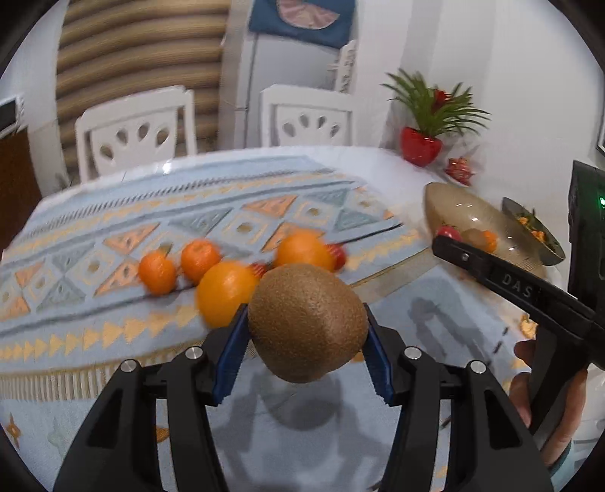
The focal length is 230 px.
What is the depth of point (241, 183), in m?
0.361
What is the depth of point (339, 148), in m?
0.659
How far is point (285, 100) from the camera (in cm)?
59.9
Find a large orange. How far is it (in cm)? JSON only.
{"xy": [230, 284], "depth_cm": 16.6}
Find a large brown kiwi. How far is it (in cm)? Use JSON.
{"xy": [307, 320], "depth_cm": 8.3}
